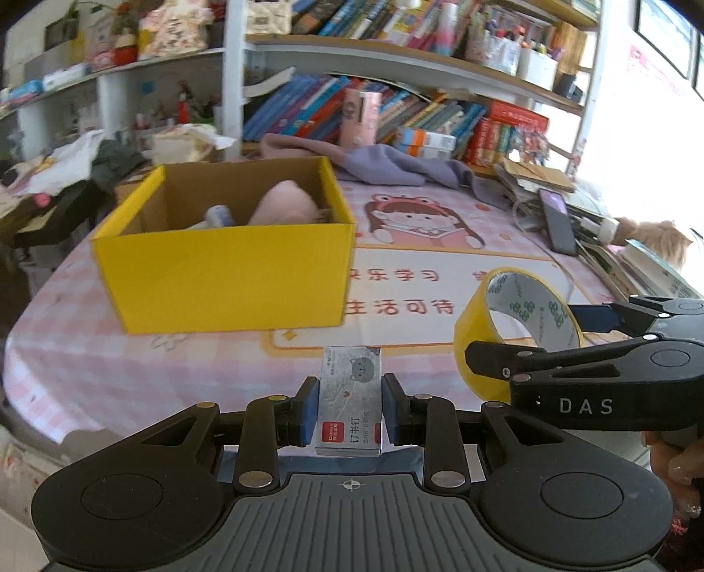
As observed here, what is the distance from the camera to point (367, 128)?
2.266ft

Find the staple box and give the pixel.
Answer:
[349, 401]

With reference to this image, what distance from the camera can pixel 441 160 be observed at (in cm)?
74.0

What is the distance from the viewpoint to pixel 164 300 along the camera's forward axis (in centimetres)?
27.2

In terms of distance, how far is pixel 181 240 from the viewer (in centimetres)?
23.8

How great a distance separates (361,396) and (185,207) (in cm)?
41.5

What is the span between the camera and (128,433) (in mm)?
373

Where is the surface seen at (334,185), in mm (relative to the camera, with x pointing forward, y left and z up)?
(337, 21, 127)

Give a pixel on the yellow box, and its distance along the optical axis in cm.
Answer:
(229, 263), 26.3 cm

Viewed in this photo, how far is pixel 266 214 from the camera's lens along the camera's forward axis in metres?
0.357

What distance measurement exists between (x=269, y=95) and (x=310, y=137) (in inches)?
6.29

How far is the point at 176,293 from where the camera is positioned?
270 mm

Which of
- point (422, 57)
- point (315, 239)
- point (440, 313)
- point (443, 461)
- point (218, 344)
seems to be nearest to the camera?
point (443, 461)

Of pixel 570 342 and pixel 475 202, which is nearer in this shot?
pixel 570 342

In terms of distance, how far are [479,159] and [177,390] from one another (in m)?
0.935

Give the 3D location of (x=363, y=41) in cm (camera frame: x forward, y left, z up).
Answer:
(57.2, -2.2, 59.8)

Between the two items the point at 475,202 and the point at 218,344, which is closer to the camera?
the point at 218,344

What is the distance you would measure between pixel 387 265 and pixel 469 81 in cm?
79.4

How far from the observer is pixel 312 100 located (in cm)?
70.4
